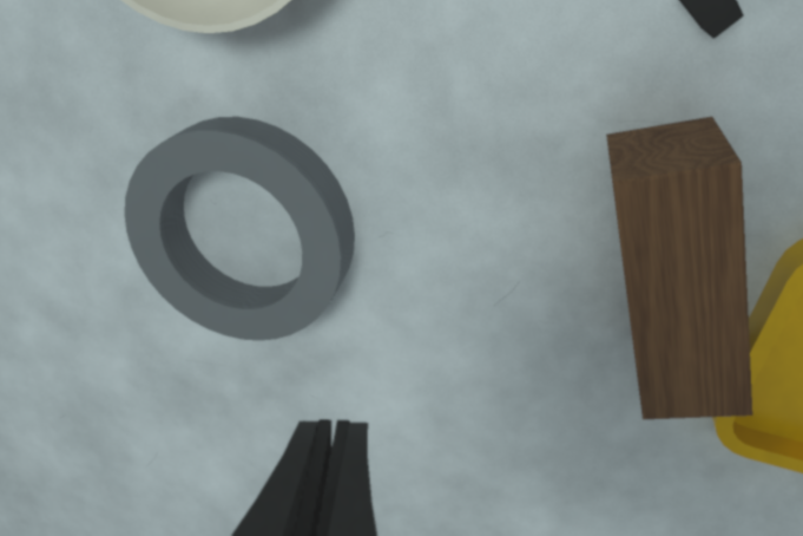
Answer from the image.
The lateral offset of the roll of tape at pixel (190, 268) from the gripper fingertips is 102 mm to the left.
In the left-right direction, the plug is displaced from the claw by 125 mm to the right.
The along-axis distance from the fingertips to the block works out to 134 mm.
Seen from the hand camera, aiming at the plug calls for a shift up.
Relative to the jaws, the side-to-side position of the block is 115 mm to the right.
The fingertips would draw level with the plug after a forward move of 169 mm.
From the fingertips, the distance to the spot at pixel (561, 385) comes to 260 mm.
For the fingertips to be even with the roll of tape, the arm must advance 236 mm.
